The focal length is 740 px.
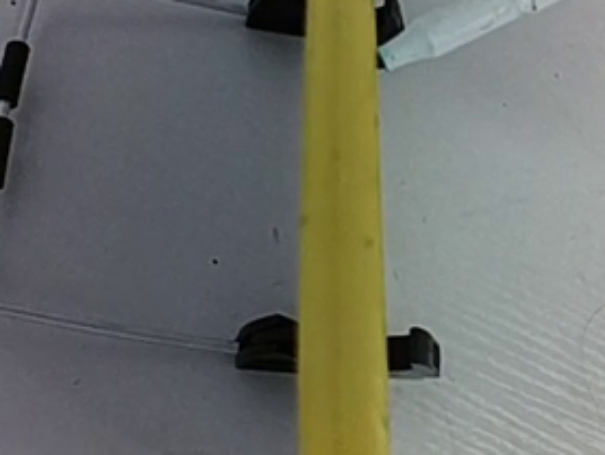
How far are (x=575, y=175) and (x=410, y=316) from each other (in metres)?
0.117

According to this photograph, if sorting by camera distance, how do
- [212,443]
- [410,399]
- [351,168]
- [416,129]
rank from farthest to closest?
[416,129]
[410,399]
[212,443]
[351,168]

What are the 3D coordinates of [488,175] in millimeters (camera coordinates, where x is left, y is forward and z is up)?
(-84, 327, 23)

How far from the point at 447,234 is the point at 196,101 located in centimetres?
12.0

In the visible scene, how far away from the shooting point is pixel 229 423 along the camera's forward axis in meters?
0.258

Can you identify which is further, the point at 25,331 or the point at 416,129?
the point at 416,129

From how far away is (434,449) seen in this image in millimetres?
268

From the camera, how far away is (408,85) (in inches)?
13.34

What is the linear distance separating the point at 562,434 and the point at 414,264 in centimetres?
9.3

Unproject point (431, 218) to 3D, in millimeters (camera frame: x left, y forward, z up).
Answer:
(-55, 311, 4)

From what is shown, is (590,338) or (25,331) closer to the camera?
(25,331)

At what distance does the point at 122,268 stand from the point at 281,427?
3.25 inches

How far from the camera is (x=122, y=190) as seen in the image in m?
0.287

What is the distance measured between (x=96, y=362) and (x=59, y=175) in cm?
7.7

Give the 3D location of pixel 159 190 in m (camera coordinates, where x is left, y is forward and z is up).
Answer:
(0.057, 0.290, 0.014)

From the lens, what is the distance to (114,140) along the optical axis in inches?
11.64

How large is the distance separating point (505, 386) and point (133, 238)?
0.157 m

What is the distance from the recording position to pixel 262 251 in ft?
0.948

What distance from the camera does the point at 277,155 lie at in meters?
0.308

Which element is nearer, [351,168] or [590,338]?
[351,168]

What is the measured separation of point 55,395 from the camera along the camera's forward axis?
249mm

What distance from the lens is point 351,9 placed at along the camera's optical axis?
0.062 m

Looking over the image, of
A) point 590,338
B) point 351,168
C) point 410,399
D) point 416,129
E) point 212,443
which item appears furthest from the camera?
point 416,129
